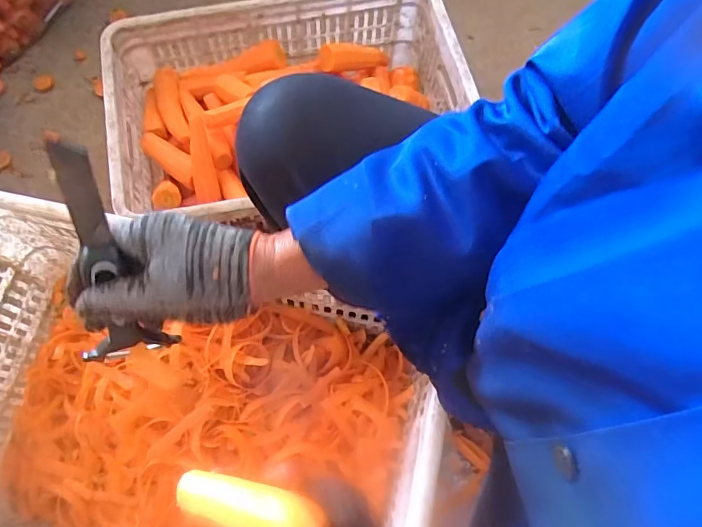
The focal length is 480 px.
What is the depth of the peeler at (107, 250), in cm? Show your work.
Endpoints: (60, 136), (101, 362)
Real size: about 16.3 cm
Apparent size = sqrt((101 - 60)^2 + (362 - 136)^2) = 230 px
Depth = focal length * real size / apparent size = 480 * 16.3 / 230 = 34.0 cm
